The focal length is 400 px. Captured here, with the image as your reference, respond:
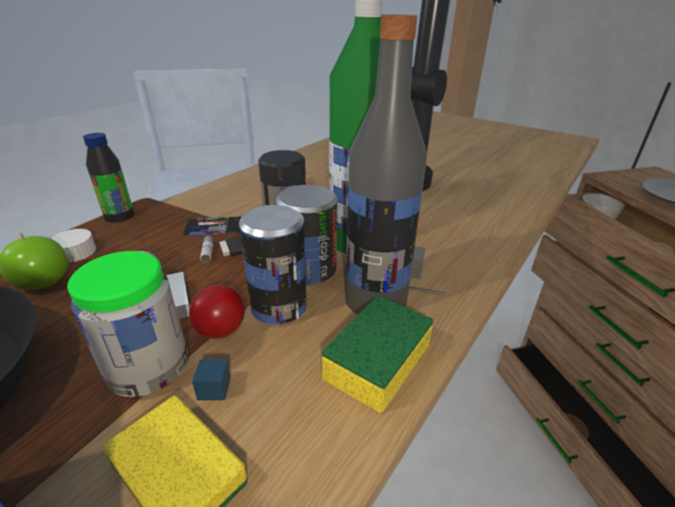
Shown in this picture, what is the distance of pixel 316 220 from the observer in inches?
18.11

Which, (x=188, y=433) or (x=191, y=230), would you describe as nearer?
(x=188, y=433)

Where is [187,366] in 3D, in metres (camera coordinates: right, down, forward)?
(-0.150, 0.113, 0.400)

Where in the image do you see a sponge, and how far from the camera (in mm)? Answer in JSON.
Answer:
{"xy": [376, 351], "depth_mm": 368}

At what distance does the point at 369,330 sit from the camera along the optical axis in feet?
1.282

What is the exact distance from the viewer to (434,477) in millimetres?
1085

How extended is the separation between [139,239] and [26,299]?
204 mm

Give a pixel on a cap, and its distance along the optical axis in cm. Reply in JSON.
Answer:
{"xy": [76, 243], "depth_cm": 54.6}

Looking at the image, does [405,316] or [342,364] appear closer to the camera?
[342,364]

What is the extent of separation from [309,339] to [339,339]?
63 mm

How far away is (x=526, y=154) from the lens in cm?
96.5

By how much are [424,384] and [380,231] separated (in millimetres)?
154

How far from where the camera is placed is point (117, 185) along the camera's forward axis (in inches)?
24.53

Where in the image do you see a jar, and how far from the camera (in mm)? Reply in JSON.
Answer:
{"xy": [129, 322], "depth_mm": 319}

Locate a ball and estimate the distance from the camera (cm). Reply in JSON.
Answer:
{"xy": [216, 312], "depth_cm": 39.7}

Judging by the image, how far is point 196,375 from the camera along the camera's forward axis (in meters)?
0.358

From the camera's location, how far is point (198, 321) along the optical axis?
0.399m

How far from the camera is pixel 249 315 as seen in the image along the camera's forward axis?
0.465 metres

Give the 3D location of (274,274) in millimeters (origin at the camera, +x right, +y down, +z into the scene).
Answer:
(-64, 21, 408)

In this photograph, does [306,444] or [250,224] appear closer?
[306,444]

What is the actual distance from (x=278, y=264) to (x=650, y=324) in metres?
0.832
